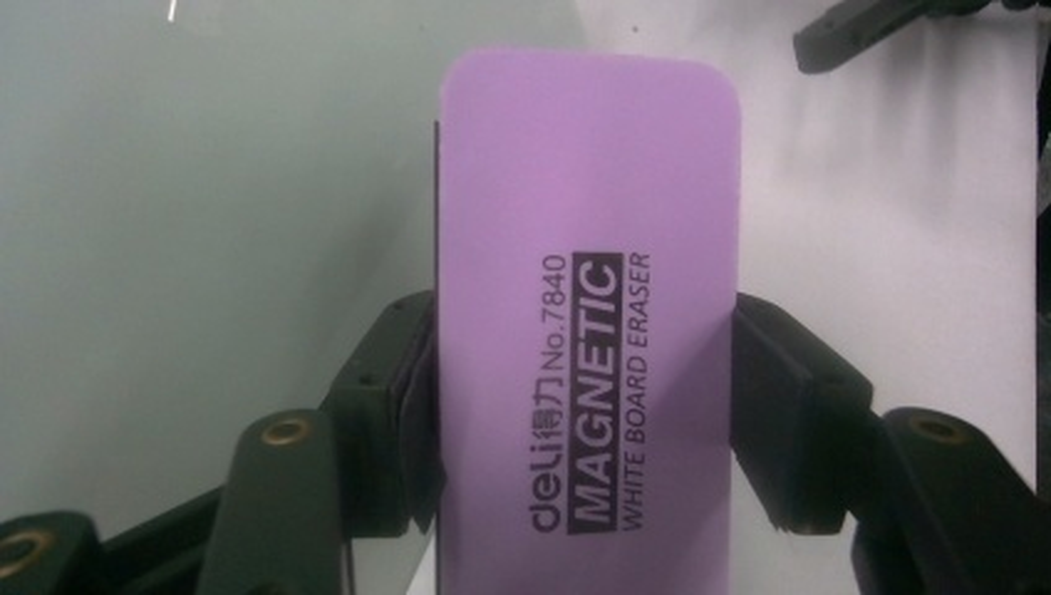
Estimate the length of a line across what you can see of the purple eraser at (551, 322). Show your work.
Real span ~ 4.5 cm
Edges: (439, 321), (729, 326)
Span in the image = sqrt((729 - 439)**2 + (326 - 321)**2) = 290 px
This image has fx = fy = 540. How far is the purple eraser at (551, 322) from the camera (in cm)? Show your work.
Distance from the camera = focal length * real span / span in the image = 540 * 4.5 / 290 = 8.4 cm
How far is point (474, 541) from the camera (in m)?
0.07
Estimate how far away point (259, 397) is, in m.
0.12
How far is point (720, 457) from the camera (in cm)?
8.3
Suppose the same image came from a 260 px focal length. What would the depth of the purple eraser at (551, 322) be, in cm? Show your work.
Distance from the camera = focal length * real span / span in the image = 260 * 4.5 / 290 = 4.0 cm
